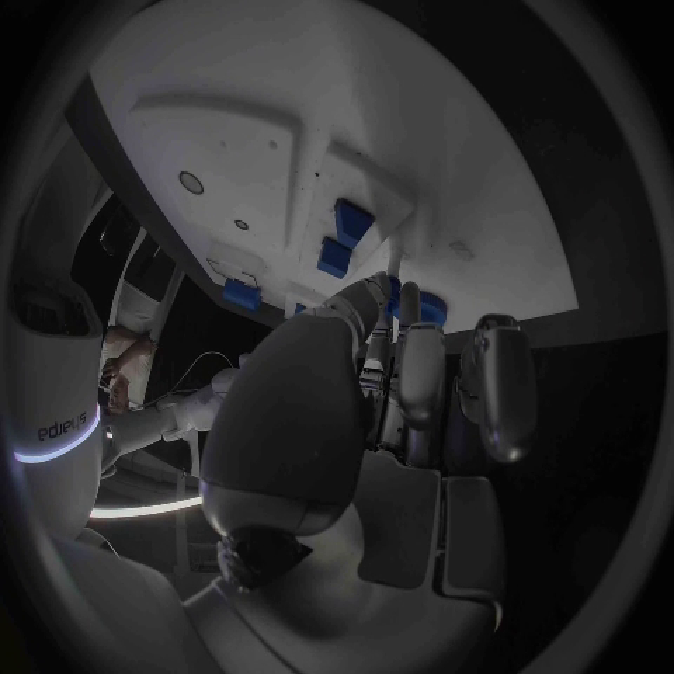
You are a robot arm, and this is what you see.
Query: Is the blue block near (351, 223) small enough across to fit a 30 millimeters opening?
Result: Yep.
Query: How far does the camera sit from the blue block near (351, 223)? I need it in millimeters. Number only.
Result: 93
